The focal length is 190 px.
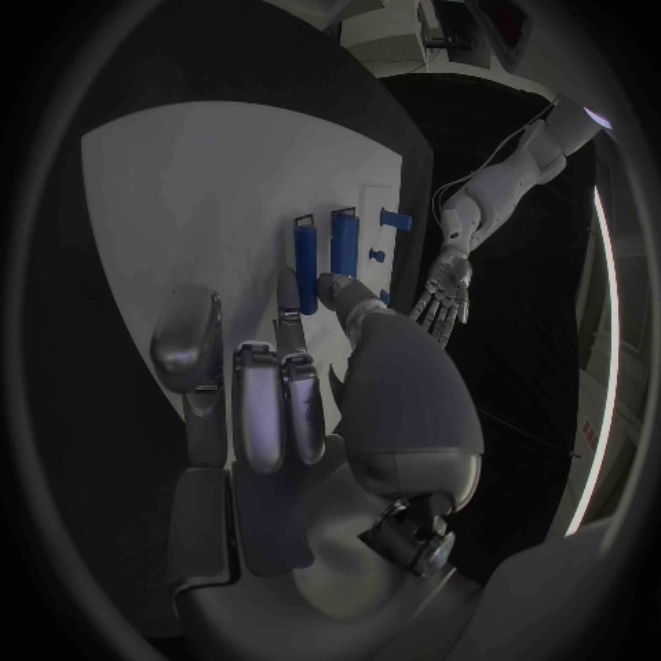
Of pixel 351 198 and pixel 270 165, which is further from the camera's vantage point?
pixel 351 198

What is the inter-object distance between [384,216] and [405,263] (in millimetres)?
260

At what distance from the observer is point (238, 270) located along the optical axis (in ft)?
0.360

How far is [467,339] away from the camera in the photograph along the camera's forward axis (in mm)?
746

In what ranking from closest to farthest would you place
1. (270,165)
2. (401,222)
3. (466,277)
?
(270,165) → (401,222) → (466,277)

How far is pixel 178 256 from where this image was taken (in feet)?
0.251

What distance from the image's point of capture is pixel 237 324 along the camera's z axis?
0.394 ft

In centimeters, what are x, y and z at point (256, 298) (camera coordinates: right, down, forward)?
(-5.0, -1.8, 12.8)

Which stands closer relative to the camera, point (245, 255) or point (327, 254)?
point (245, 255)

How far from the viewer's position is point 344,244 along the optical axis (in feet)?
0.492

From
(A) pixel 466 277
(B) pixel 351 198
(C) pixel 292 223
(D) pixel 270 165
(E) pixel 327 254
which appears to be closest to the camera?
(D) pixel 270 165

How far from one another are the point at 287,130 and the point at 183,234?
0.297 feet

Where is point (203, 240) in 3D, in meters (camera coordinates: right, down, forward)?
(-0.069, -0.040, 0.085)

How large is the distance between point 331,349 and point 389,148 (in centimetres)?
25.4

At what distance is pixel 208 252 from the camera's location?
9.0 centimetres

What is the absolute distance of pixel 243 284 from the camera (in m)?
0.115

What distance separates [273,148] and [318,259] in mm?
79

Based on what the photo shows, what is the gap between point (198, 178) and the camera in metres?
0.072

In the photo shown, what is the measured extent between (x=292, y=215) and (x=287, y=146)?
0.042 meters

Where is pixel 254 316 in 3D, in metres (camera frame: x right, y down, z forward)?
(-0.053, -0.008, 0.130)

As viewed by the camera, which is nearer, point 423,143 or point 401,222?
point 401,222

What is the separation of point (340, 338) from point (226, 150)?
21.0 cm

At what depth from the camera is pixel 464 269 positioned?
0.305 meters
